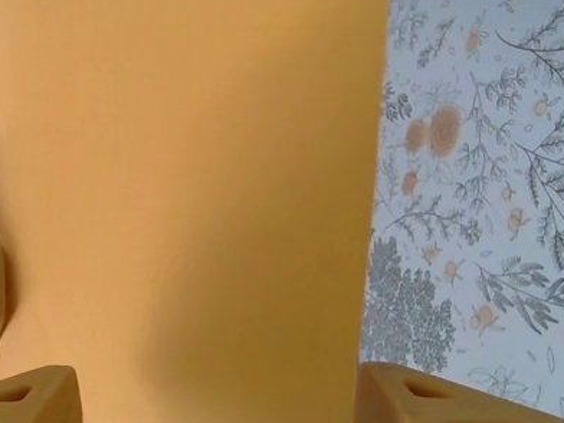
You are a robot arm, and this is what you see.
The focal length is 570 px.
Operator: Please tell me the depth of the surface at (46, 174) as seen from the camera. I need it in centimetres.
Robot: approximately 12.3 cm
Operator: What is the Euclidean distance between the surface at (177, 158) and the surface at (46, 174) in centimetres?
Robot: approximately 4.1 cm
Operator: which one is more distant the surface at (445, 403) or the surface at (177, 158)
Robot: the surface at (177, 158)
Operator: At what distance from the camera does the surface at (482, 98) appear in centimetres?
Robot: approximately 40.2 cm
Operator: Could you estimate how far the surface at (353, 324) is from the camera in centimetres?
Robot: approximately 8.6 cm
